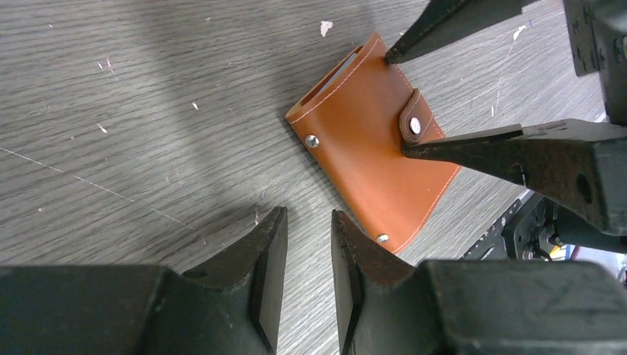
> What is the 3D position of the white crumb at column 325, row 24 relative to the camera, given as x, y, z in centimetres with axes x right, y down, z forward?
(0.7, -8.2, 16.8)
